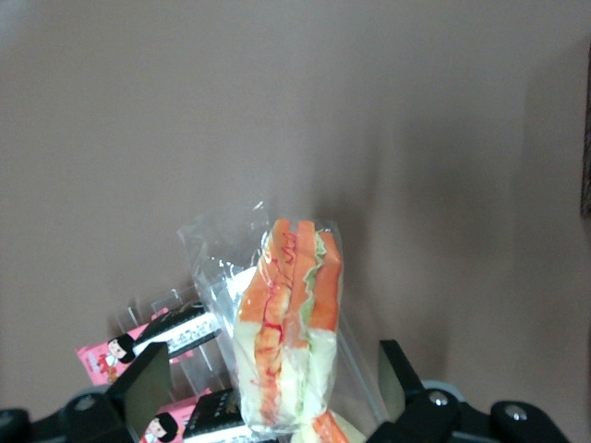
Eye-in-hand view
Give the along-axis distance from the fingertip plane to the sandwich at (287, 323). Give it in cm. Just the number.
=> 1.3
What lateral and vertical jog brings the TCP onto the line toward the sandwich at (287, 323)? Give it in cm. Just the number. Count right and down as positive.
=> [0.4, -0.4]
